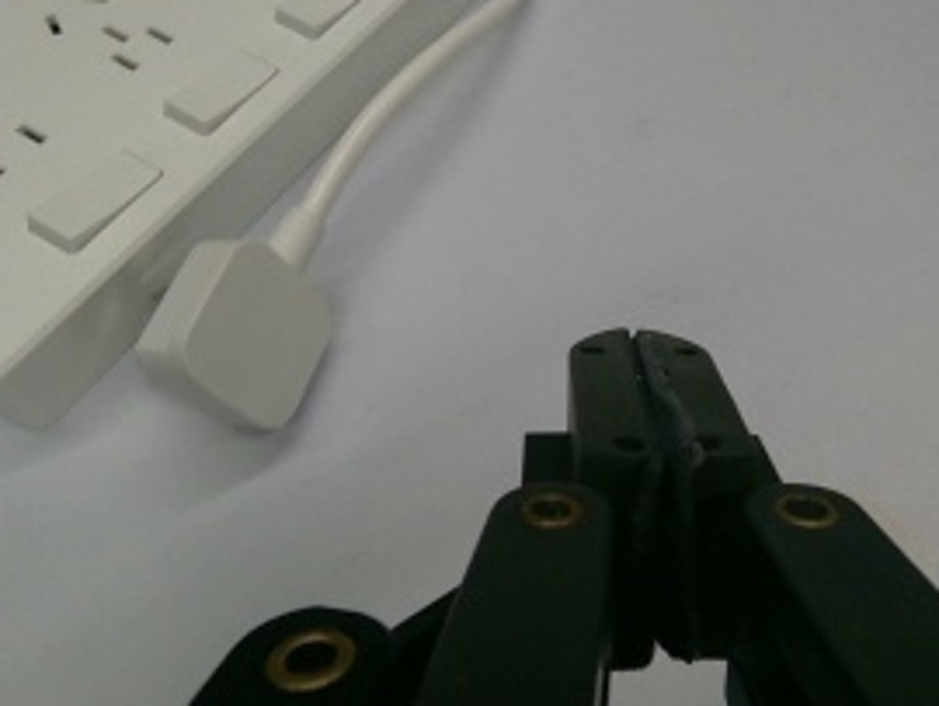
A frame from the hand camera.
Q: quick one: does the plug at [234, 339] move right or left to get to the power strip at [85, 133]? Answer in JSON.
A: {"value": "left"}
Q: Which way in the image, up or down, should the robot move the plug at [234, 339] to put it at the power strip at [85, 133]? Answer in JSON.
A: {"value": "up"}
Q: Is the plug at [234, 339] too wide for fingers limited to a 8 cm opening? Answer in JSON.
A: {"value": false}
